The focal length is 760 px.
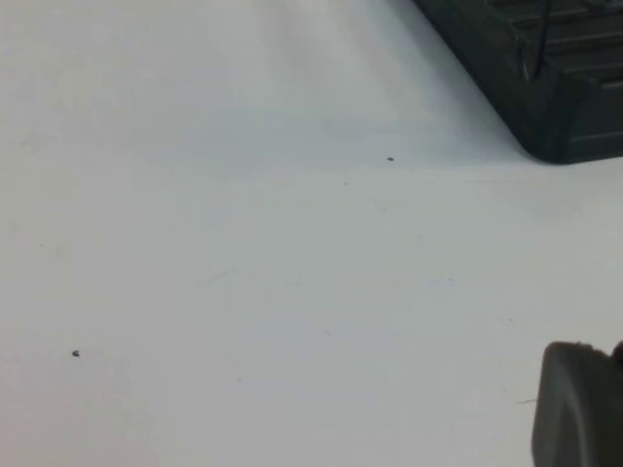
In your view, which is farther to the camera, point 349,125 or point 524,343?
point 349,125

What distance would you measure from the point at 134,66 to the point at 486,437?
0.309m

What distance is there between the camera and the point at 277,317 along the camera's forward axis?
0.304m

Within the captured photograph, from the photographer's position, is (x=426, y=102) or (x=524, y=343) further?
(x=426, y=102)

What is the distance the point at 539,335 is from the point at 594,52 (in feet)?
0.599

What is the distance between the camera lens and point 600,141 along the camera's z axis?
374mm

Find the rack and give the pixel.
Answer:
(565, 40)

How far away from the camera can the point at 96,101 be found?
429 mm

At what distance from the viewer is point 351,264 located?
326mm

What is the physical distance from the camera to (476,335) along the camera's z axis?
0.294 meters

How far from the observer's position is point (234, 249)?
336 millimetres

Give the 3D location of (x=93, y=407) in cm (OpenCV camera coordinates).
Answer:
(-7.8, 6.3, 27.5)

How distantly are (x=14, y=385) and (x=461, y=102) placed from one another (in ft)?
0.882

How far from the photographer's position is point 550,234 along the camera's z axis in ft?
1.106

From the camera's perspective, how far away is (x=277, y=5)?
1.696 ft

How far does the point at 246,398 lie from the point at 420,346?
6.9 cm

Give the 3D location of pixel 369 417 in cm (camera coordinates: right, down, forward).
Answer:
(2.0, 6.4, 26.7)
